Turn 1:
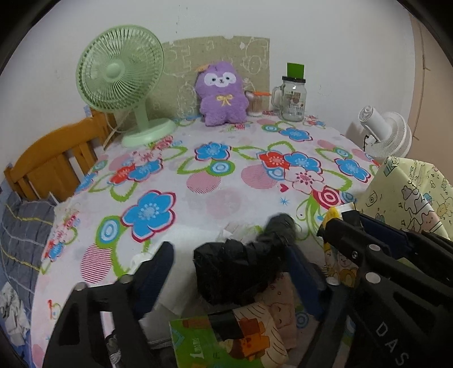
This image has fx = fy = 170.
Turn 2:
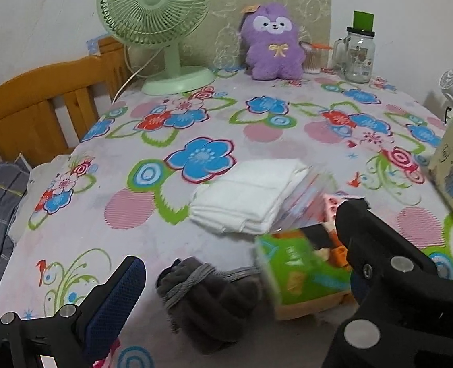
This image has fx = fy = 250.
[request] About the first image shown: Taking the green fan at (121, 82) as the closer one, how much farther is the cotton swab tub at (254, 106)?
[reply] Around 232 mm deeper.
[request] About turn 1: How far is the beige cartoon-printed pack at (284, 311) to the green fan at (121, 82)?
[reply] About 447 mm, straight-line.
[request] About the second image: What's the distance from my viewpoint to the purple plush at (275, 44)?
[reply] Somewhere near 477 mm.
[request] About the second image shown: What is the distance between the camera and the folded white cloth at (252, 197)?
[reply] 179 mm or so.
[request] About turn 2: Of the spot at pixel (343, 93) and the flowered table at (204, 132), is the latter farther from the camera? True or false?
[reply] False
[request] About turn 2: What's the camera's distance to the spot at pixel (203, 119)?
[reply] Maybe 374 mm.
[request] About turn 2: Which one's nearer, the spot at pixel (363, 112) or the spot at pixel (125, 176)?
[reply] That's the spot at pixel (125, 176).
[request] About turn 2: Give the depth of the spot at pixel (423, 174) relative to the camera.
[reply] Looks like 239 mm.
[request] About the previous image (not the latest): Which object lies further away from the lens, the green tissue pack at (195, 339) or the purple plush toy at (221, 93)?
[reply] Probably the purple plush toy.
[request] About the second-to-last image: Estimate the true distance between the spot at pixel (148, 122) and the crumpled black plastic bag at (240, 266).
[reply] roughly 474 mm
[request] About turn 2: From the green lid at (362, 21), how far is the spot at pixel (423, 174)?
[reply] They're about 416 mm apart.
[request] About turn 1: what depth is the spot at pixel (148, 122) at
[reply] Its depth is about 427 mm.
